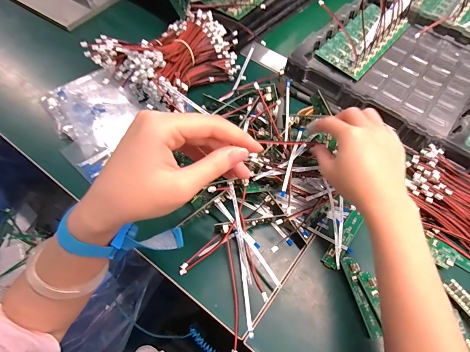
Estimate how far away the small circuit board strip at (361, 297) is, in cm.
30.8
